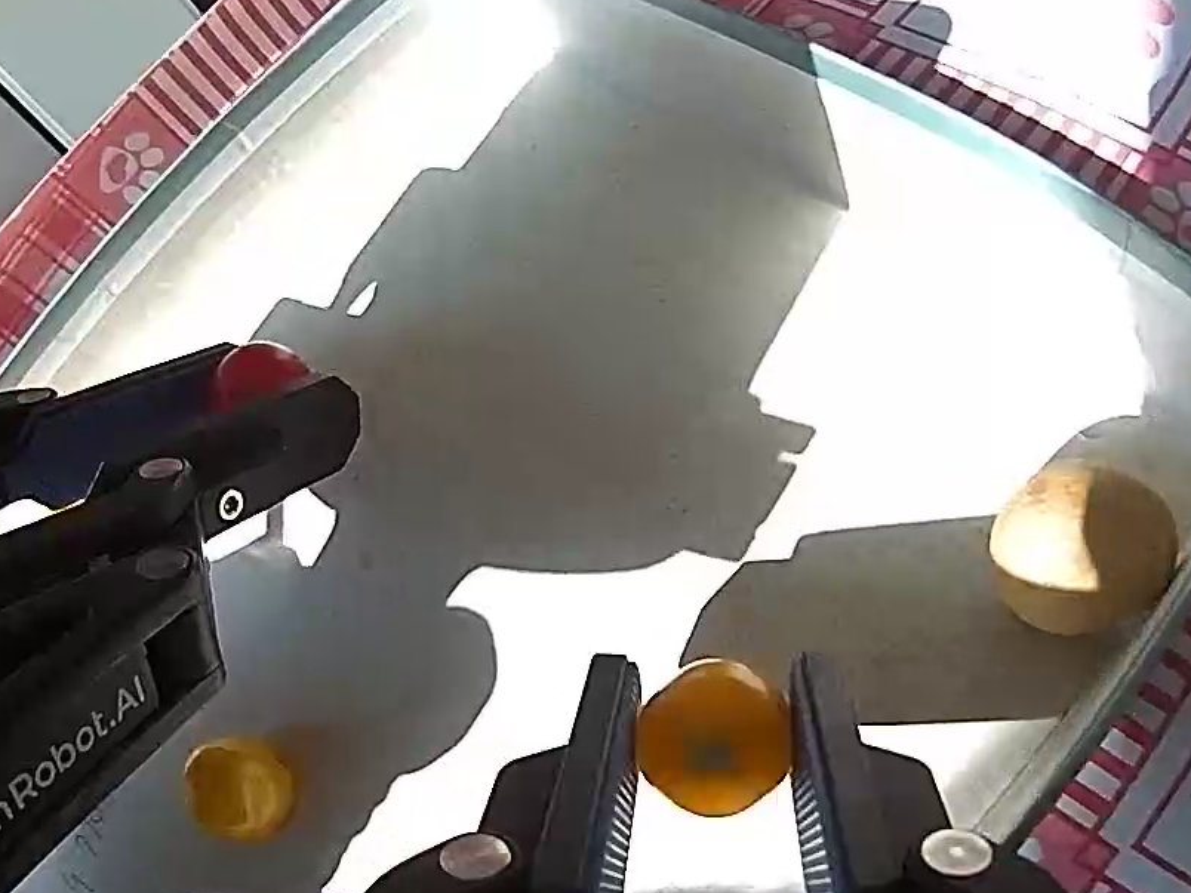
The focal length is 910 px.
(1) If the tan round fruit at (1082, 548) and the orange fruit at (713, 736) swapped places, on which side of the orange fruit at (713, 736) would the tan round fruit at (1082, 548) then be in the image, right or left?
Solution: Left.
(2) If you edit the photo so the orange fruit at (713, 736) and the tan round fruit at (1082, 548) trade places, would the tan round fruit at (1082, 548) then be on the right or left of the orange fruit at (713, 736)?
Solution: Left.
